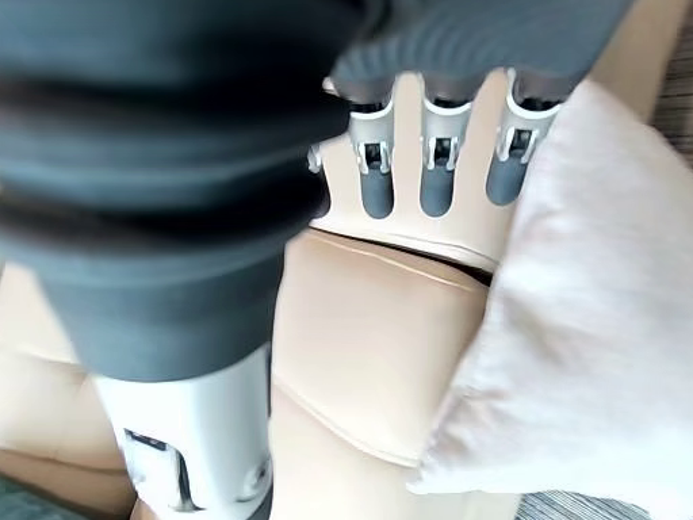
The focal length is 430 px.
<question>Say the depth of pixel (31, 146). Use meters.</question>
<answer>0.046</answer>
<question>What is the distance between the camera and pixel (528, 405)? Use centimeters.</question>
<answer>33.6</answer>
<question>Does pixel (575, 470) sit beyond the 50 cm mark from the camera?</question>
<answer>No</answer>
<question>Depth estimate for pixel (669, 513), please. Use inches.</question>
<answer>17.0</answer>
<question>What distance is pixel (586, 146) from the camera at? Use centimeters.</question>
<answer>35.9</answer>
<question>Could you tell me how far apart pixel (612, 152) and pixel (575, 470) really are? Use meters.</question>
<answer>0.269</answer>
